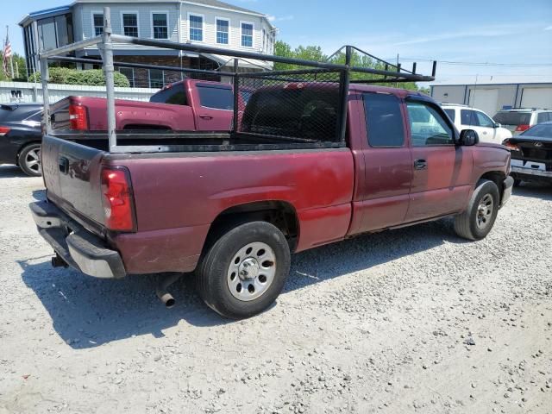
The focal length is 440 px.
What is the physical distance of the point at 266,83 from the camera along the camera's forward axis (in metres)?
4.93

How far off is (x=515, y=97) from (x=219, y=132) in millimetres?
40167

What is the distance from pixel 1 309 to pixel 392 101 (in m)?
4.05

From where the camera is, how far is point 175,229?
305cm

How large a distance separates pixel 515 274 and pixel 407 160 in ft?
5.63

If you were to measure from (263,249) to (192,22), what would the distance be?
93.1ft

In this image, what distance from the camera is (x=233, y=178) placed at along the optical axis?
3225 mm

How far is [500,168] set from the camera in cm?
582

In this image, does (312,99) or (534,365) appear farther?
(312,99)

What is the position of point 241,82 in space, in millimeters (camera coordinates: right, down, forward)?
(-411, -1503, 5344)

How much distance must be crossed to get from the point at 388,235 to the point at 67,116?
18.4 ft

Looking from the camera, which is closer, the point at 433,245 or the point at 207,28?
the point at 433,245

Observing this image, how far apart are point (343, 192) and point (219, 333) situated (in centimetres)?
161

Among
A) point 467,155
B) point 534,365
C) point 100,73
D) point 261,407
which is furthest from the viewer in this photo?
point 100,73

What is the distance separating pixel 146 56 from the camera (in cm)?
2866

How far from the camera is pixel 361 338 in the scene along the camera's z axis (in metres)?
3.38

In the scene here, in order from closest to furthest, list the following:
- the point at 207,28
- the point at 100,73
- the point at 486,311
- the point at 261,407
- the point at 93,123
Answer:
the point at 261,407 → the point at 486,311 → the point at 93,123 → the point at 100,73 → the point at 207,28

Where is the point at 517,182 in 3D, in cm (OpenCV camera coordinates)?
(559, -57, 1024)

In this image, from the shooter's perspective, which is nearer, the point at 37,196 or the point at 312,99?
the point at 312,99

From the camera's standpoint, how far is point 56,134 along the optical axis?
4164 millimetres

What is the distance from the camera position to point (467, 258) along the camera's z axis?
5191 millimetres

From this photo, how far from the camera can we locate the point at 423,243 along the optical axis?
18.6ft

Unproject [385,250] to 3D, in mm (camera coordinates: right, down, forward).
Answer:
(1315, 525, 5340)
